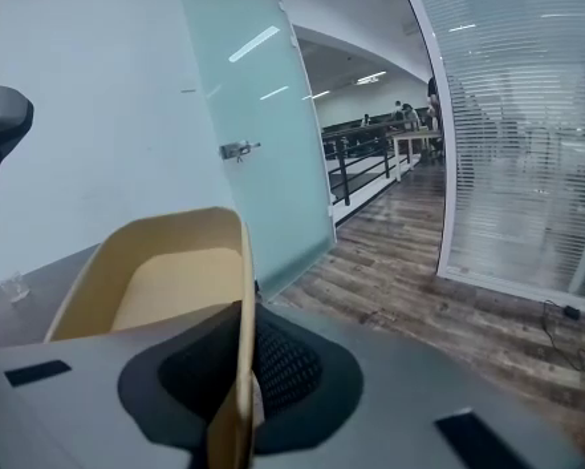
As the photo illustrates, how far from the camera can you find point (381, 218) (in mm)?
2512

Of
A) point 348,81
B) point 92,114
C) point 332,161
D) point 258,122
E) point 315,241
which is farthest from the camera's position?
point 348,81

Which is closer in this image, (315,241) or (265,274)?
(265,274)

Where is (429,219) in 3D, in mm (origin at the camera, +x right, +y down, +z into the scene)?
(1590, -124, 2234)

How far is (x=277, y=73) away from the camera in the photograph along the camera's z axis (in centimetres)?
123.0

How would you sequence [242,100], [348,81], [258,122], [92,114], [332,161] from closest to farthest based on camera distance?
[92,114] → [242,100] → [258,122] → [332,161] → [348,81]

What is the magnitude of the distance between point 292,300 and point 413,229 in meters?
1.52

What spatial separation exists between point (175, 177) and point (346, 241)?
68.59 inches

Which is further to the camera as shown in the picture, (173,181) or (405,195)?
(405,195)

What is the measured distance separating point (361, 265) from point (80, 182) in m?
2.04

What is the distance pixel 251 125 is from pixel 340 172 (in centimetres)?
189.6

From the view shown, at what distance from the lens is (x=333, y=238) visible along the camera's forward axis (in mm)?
2067

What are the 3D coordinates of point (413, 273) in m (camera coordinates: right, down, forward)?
(0.935, 0.309, 1.530)

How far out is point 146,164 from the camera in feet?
2.81

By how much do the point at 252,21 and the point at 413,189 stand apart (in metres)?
3.35

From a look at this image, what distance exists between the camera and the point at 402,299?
132.3 centimetres

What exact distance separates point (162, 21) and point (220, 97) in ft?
2.22

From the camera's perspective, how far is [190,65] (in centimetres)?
87.0

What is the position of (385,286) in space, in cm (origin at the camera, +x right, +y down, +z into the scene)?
(67.5, 37.8, 146.7)

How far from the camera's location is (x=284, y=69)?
1.27 meters

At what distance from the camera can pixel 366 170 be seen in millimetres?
3320

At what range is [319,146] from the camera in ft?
5.53

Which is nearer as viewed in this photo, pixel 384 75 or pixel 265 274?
pixel 265 274
